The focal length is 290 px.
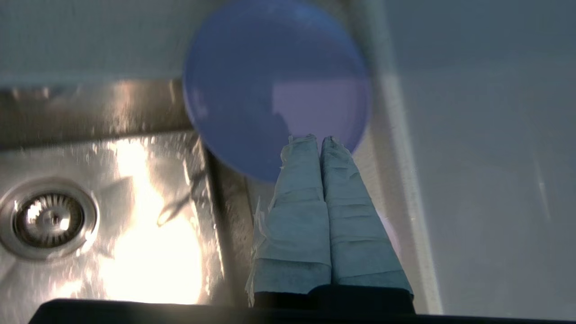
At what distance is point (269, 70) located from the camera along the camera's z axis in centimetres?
34.8

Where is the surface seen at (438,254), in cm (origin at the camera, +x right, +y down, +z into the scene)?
(17.8, 11.0, 34.7)

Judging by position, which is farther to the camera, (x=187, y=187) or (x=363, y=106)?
(x=187, y=187)

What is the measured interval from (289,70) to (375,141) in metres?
0.146

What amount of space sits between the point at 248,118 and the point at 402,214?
225mm

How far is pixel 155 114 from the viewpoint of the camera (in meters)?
0.434

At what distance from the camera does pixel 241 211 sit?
1.412ft

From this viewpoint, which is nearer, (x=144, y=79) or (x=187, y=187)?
(x=144, y=79)

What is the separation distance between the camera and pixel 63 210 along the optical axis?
1.488ft

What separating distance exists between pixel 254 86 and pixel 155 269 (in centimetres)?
36.1

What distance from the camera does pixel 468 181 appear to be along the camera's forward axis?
0.306m

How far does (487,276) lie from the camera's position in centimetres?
30.1

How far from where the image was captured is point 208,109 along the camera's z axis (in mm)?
301

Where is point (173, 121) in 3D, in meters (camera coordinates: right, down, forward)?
(-0.194, -0.070, 0.483)

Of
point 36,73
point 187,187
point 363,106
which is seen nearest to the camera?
point 36,73

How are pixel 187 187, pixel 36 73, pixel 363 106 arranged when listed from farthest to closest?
pixel 187 187, pixel 363 106, pixel 36 73

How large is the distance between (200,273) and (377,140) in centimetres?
37.8

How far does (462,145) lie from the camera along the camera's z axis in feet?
1.001

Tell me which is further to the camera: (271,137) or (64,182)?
(64,182)

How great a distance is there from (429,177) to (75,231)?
526 mm

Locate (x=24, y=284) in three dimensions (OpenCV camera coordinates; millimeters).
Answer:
(-391, 178, 424)

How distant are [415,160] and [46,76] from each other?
0.408m

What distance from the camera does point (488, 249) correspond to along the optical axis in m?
0.295
